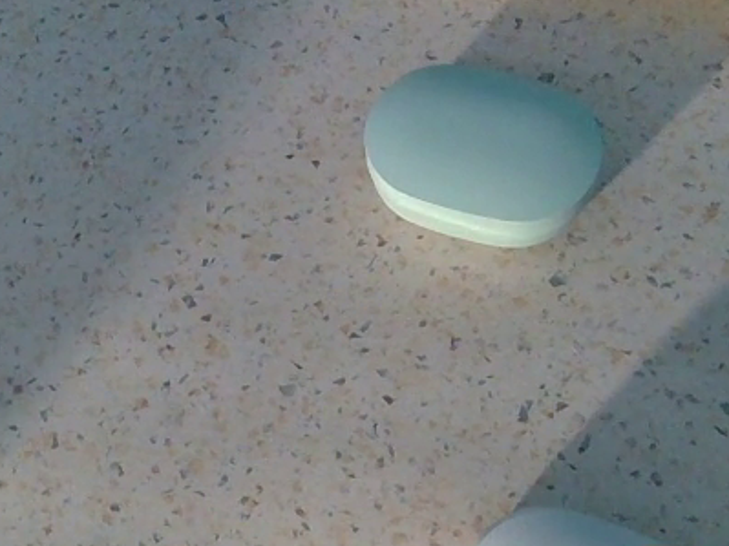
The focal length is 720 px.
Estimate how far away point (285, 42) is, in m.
0.227
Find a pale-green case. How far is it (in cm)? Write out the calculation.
Position in the image: (485, 154)
Opposite edges: (364, 126), (595, 183)
Span in pixels = √((595 - 364)² + (183 - 126)²) = 238 px
Physical span ≈ 5.9 cm
Distance from the camera = focal length · physical span / span in pixels = 720 · 5.9 / 238 = 17.8 cm
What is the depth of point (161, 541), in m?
0.193
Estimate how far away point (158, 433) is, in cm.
20.2
